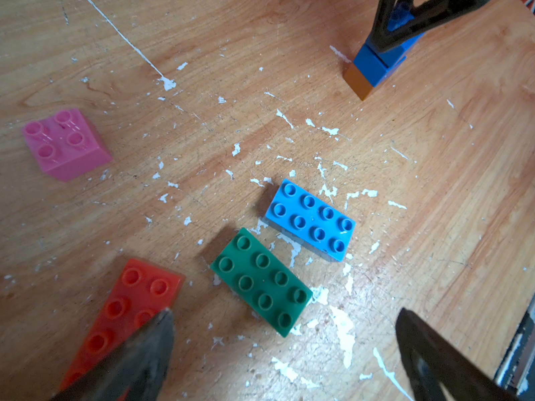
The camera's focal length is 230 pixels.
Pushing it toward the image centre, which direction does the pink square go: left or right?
right
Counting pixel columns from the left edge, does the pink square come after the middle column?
no
